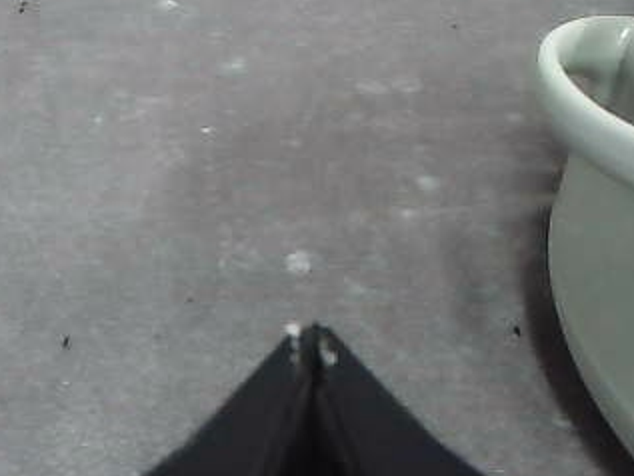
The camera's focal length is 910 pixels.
The spot at (401,135) from the spot at (141,413), distance, in mm? Tell me briefly. ~187 mm
How far does the camera sit from the spot at (263,21), in mm? Tell me briefly. Depth: 491 mm.
Estimate the camera's range to the spot at (321,211). In mm, please. Tell me briefly. 357 mm from the camera.
Determine the distance from the spot at (501,35) to the spot at (523,137). In mm, please. Tell me briefly. approx 107 mm
need distance the spot at (337,243) to the spot at (321,211)
In mm, please. Answer in a sentence. It's about 21 mm.
